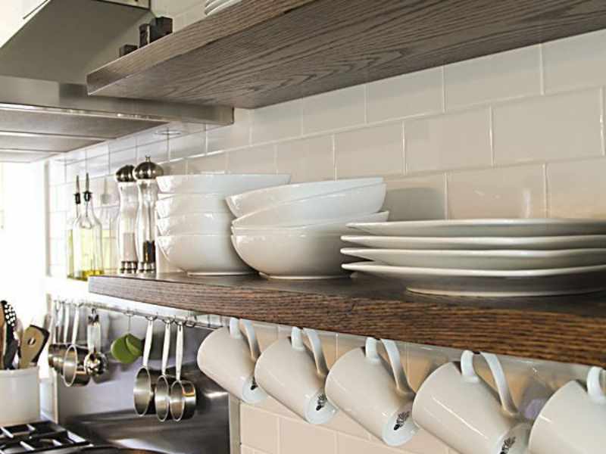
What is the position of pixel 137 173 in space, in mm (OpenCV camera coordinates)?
(-404, -131, 1941)

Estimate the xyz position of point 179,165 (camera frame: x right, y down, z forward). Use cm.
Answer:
(-30, -15, 193)

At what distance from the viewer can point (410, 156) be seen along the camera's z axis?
48.9 inches

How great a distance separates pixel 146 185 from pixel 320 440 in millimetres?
810

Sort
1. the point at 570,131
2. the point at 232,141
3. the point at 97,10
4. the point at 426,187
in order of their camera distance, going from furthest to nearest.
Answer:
the point at 97,10, the point at 232,141, the point at 426,187, the point at 570,131

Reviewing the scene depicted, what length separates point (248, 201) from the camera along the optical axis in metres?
1.16

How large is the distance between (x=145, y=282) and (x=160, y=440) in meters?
0.82

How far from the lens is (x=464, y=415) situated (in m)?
0.92

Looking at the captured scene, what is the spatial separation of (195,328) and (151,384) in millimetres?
257

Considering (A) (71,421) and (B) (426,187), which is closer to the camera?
(B) (426,187)

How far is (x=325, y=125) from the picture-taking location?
142cm

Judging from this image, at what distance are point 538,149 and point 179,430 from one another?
3.93ft

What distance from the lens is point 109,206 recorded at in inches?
91.7

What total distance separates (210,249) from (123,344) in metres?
0.91

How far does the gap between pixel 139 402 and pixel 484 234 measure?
54.7 inches

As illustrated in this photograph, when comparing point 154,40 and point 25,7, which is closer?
point 154,40

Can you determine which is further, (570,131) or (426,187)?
(426,187)

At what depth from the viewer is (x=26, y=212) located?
299 cm

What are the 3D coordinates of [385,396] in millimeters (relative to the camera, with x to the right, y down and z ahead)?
(110, 225, 1056)

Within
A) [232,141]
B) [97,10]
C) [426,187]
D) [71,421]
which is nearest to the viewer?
[426,187]

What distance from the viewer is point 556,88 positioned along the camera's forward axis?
1.03 meters

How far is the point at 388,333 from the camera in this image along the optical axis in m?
0.83

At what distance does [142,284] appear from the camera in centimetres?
132
